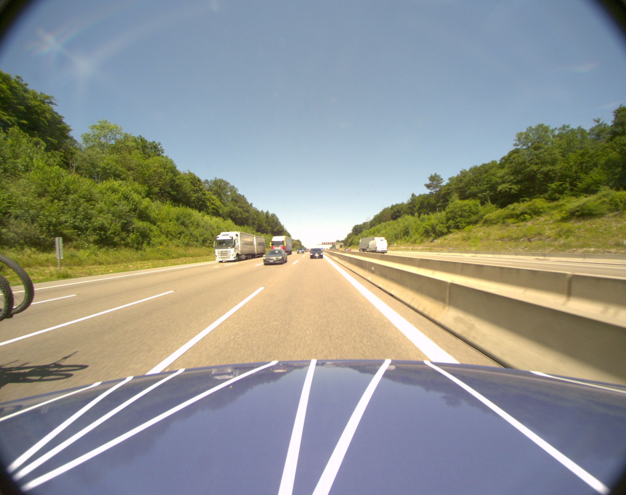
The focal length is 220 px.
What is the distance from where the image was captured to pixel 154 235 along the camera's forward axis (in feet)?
102

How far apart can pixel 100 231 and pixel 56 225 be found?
3413 mm

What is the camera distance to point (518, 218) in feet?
131

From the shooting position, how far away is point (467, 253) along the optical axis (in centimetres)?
3737

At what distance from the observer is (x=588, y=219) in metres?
28.5

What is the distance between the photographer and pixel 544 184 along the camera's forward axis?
4893 cm

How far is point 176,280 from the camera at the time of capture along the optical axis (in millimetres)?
12879

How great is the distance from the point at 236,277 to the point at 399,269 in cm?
936

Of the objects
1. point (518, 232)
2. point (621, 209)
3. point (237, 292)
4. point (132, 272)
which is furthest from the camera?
point (518, 232)

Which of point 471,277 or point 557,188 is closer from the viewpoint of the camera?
point 471,277

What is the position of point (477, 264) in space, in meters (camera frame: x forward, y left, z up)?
(18.73, -13.90, -1.22)

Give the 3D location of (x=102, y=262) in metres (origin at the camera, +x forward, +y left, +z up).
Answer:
(20.00, 19.26, -1.12)

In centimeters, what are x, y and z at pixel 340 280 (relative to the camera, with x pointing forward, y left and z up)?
(1038, -125, -147)

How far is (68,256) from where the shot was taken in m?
18.1

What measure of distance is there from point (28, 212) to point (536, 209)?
2501 inches

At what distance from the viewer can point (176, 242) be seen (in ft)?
114

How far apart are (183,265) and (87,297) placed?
19106 mm

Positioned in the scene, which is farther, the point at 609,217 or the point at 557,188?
the point at 557,188

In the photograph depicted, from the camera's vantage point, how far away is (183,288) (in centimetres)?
984

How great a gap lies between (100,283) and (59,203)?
50.4 feet

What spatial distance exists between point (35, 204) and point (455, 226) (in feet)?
231

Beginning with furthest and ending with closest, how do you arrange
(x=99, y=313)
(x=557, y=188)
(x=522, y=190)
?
1. (x=522, y=190)
2. (x=557, y=188)
3. (x=99, y=313)

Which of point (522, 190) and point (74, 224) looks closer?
point (74, 224)
